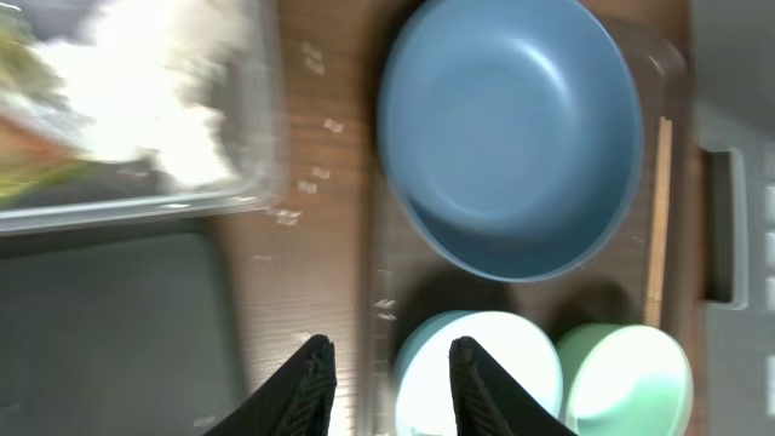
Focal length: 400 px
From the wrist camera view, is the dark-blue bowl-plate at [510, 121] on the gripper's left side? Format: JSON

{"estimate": false}

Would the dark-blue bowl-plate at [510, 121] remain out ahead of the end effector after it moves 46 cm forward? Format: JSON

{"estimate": false}

